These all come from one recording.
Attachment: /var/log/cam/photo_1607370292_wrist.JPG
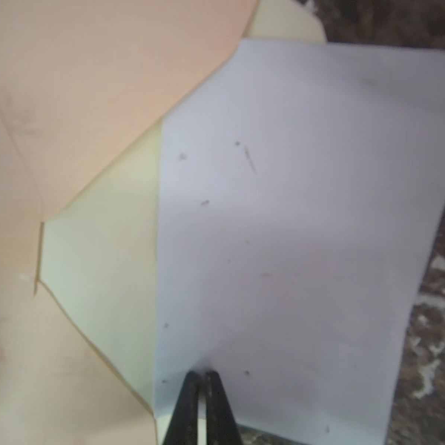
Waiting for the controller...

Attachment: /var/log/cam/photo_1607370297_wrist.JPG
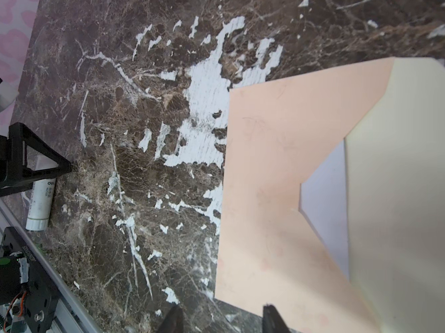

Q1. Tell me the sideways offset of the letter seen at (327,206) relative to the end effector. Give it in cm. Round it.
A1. right 7 centimeters

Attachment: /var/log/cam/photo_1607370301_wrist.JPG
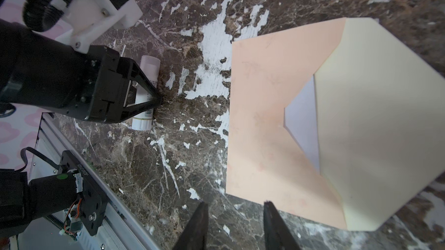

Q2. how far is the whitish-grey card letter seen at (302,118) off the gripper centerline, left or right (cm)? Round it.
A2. right 6 centimeters

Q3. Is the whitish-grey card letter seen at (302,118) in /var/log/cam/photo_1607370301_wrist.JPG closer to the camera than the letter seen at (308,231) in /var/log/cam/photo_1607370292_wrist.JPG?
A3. no

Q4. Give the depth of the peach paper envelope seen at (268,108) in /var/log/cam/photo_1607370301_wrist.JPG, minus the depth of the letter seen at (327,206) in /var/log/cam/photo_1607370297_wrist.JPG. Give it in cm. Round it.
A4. 2 centimeters

